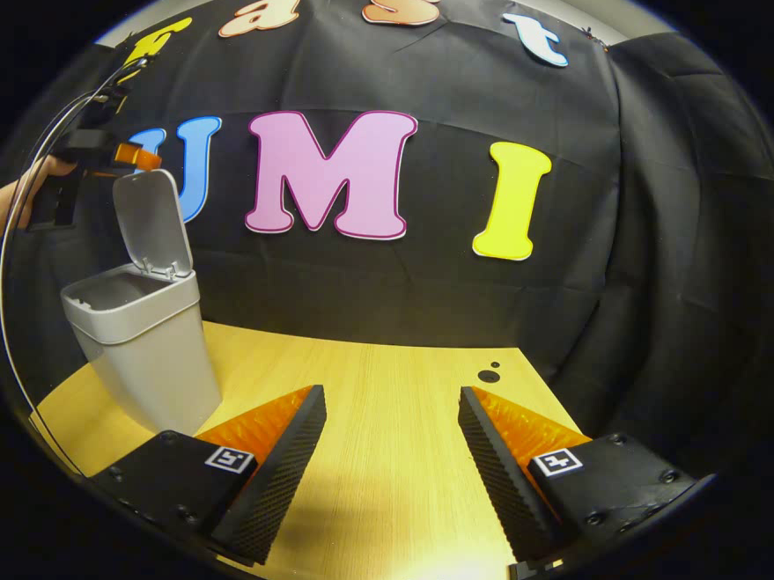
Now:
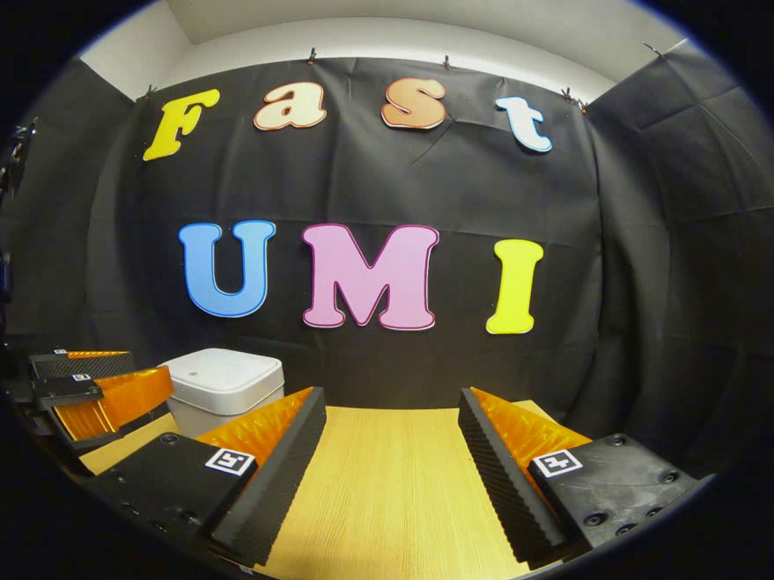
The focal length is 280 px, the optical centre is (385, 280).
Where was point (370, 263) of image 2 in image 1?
[327, 153]
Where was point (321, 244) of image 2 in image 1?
[270, 133]
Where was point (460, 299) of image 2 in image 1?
[441, 206]
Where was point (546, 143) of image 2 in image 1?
[561, 59]
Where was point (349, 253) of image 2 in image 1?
[302, 141]
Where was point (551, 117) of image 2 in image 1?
[568, 42]
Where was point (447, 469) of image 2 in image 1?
[403, 428]
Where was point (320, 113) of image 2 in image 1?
[292, 16]
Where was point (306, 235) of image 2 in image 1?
[254, 125]
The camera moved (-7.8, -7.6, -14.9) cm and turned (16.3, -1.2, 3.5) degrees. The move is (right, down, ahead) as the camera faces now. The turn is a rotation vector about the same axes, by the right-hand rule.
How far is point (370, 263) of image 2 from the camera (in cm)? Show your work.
Same point in image 1: (327, 153)
Lens distortion: too large to triangulate
Depth by eye ≈ 70.6 cm
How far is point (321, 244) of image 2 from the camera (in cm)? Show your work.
Same point in image 1: (270, 133)
Lens distortion: too large to triangulate
Depth by eye ≈ 69.6 cm
